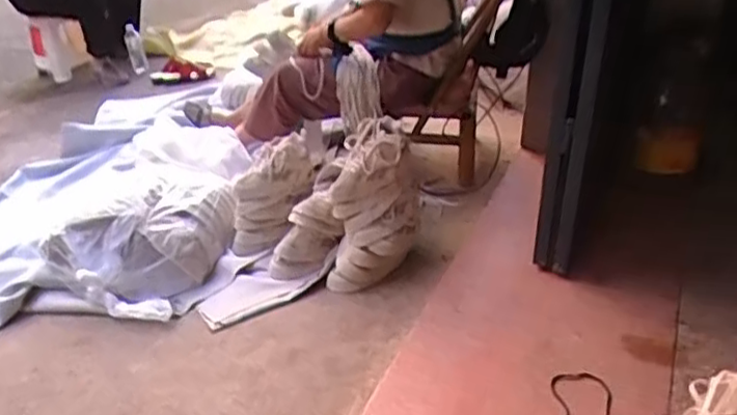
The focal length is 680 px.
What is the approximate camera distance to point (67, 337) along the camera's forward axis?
1.487 meters

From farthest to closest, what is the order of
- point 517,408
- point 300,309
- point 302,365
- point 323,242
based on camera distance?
point 323,242
point 300,309
point 302,365
point 517,408

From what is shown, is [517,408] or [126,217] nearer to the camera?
[517,408]

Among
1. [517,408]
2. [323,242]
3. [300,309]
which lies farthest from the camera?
[323,242]

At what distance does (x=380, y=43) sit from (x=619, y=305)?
3.006 ft

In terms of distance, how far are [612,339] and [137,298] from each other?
1.085 meters

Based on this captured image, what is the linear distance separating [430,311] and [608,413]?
1.358ft

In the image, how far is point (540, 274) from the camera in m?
1.598

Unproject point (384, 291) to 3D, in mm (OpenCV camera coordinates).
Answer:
(38, 199, 1628)

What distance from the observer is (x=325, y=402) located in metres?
1.290

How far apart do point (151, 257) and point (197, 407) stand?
43.3 cm

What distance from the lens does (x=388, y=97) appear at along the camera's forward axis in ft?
6.465

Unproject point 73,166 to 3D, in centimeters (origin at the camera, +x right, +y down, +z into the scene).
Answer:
(-100.2, -13.9, 232.5)

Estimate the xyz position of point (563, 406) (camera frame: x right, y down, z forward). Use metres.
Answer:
(0.358, 0.366, 1.261)

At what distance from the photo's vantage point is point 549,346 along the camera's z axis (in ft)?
4.638

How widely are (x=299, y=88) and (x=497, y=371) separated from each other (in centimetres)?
99.1

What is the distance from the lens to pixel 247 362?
1.388 meters

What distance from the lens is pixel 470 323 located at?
1465 millimetres

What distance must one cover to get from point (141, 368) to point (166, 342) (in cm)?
8.9

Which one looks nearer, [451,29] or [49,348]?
[49,348]

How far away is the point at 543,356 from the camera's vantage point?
1.384 m

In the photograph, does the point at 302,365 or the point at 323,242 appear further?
the point at 323,242

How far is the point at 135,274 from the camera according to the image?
1595mm
